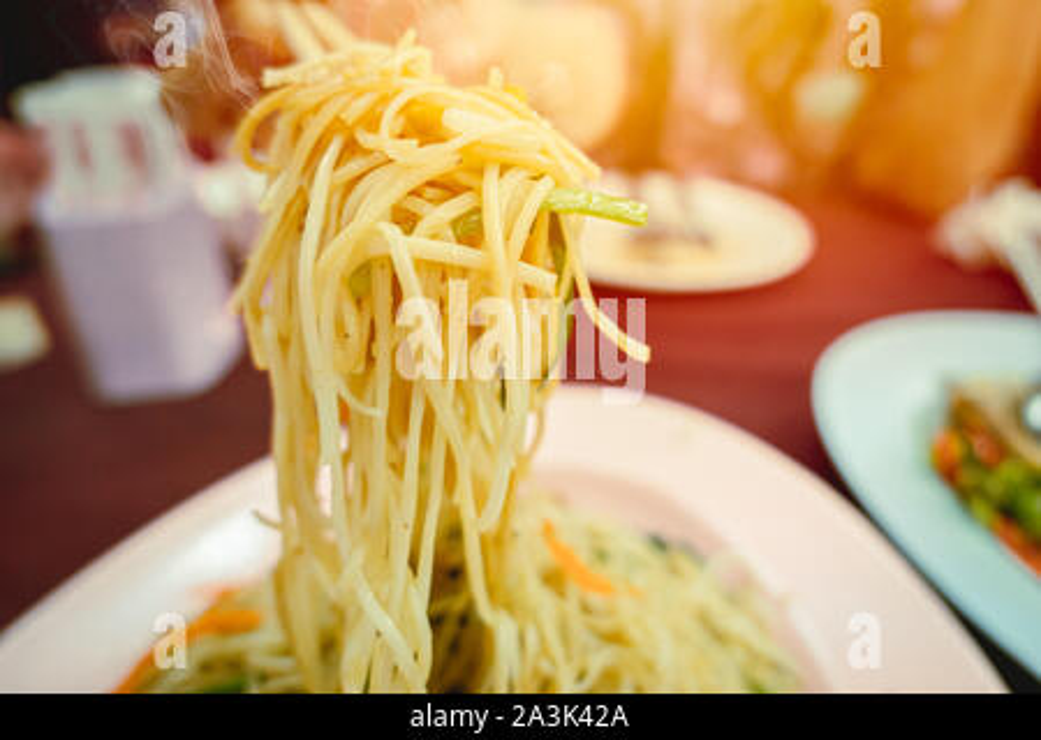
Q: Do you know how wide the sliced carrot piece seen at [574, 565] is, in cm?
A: The sliced carrot piece seen at [574, 565]: about 0.7 cm.
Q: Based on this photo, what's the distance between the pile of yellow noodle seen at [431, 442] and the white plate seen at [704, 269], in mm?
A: Somewhere around 318 mm.
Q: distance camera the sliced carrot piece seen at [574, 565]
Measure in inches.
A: Its depth is about 10.6 in.
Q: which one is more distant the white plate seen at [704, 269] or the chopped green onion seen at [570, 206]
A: My answer is the white plate.
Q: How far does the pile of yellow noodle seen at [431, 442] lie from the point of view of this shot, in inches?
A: The depth is 8.0 in.
